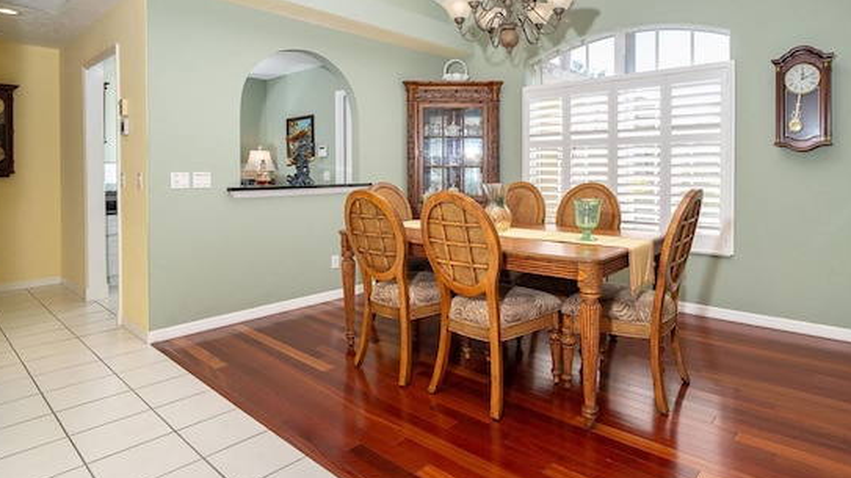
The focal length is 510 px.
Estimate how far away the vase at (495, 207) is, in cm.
322.1
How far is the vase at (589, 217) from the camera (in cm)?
275.0
